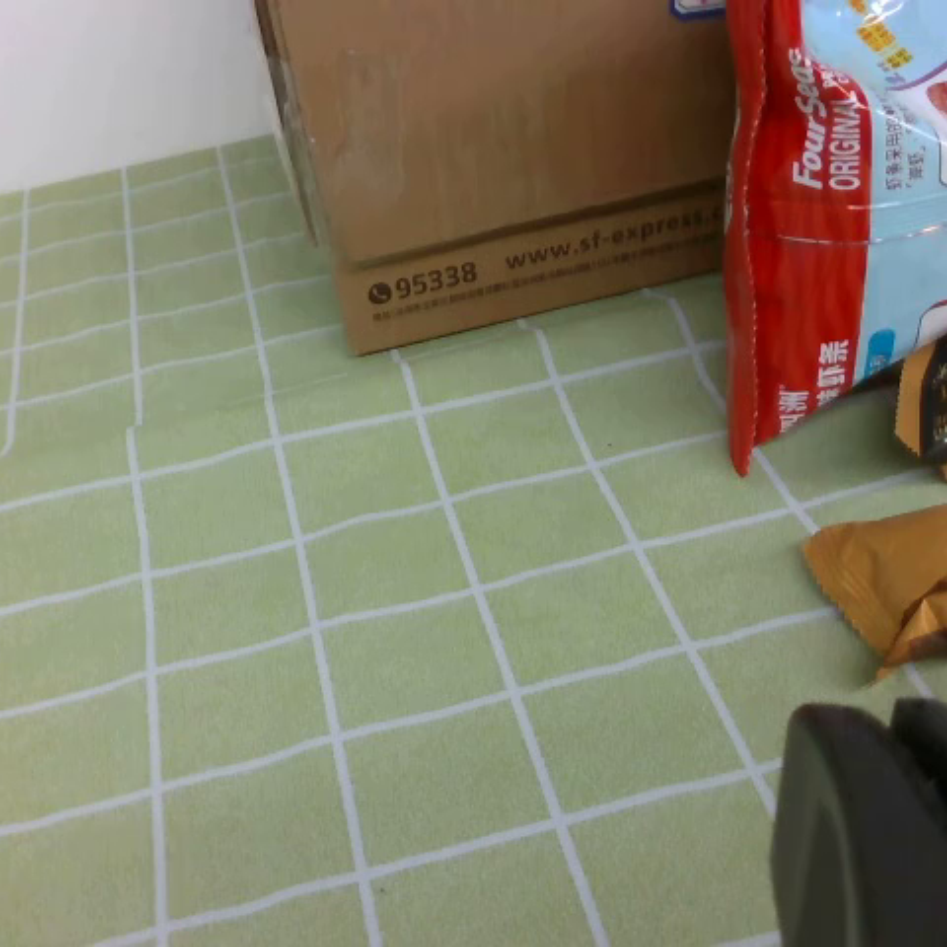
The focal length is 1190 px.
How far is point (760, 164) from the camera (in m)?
0.32
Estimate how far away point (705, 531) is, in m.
0.35
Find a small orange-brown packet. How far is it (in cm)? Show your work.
Location: (934, 581)
Edges: (915, 512), (936, 654)
Size in pixels = sqrt((936 - 915)**2 + (654 - 512)**2) = 144 px
Actual size ~ 3.7 cm
Distance = focal length * actual size / size in pixels = 1190 * 3.7 / 144 = 30.6 cm
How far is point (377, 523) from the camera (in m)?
0.38
